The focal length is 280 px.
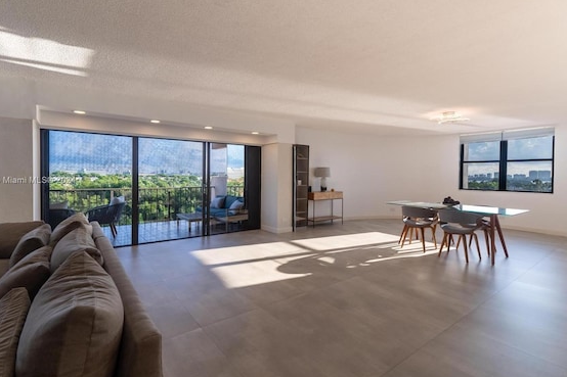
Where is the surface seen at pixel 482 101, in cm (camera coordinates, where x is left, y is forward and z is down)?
(-308, 447, -136)

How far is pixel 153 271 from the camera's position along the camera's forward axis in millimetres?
3725

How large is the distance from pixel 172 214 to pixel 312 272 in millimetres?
3078

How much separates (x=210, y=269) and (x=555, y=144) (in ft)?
25.1

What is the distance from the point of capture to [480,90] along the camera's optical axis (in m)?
3.91

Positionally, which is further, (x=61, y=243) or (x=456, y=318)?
(x=456, y=318)

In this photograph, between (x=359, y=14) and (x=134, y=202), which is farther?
(x=134, y=202)

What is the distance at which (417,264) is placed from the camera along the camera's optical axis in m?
4.25

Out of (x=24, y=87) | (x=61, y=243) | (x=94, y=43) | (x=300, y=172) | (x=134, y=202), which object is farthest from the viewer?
(x=300, y=172)

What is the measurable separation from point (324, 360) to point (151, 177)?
14.1 feet

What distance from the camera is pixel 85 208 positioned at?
4.54m

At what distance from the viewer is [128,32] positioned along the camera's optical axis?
7.42 ft

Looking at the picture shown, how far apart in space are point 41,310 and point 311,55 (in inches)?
107

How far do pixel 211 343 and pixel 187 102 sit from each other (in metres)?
3.61

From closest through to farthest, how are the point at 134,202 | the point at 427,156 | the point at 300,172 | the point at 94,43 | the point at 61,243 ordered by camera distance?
the point at 61,243 < the point at 94,43 < the point at 134,202 < the point at 300,172 < the point at 427,156

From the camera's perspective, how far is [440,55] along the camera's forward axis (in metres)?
2.79

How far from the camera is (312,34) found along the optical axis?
7.63 ft

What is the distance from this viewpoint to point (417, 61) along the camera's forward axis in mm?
2923

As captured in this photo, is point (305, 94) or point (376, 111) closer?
point (305, 94)

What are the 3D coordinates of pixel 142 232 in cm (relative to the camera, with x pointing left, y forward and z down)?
(260, 510, 81)

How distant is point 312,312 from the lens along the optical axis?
274 cm

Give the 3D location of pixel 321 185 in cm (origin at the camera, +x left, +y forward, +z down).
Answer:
(-98, 735, -9)

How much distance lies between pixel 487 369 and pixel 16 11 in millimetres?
4201
